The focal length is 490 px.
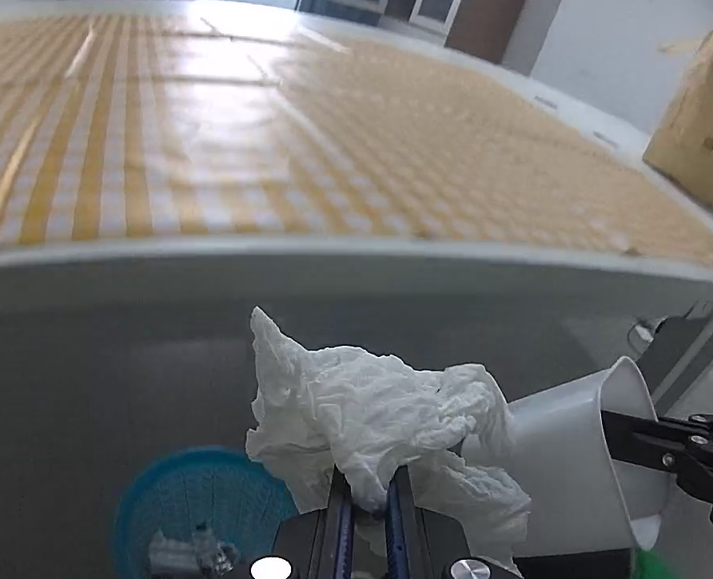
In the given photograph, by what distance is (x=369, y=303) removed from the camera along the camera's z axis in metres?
0.217

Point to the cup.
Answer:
[578, 462]

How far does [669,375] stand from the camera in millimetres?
533

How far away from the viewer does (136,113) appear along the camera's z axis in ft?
0.893

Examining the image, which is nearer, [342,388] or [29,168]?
[342,388]

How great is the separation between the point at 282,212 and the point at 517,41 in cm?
280.4

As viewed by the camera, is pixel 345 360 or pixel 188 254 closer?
pixel 345 360

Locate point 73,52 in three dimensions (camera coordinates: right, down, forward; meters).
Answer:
(-0.284, -0.253, 0.397)

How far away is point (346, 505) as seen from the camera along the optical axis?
3.59 inches

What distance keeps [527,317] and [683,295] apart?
0.191m

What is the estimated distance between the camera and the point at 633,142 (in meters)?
1.084

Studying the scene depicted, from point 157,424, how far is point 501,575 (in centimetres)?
96.7

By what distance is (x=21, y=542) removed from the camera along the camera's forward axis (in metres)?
0.614

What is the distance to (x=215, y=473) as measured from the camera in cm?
62.6

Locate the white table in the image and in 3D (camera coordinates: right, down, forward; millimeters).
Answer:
(282, 279), at (-29, -4, 192)

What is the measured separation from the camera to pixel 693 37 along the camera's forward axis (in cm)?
244.6

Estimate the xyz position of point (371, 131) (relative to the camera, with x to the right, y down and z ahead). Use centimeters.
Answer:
(1.0, -11.7, 34.8)

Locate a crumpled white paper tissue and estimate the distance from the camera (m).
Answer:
(362, 419), 0.108 m

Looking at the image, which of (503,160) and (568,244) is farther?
(503,160)

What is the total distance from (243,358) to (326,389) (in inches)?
41.43

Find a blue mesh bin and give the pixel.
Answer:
[194,509]
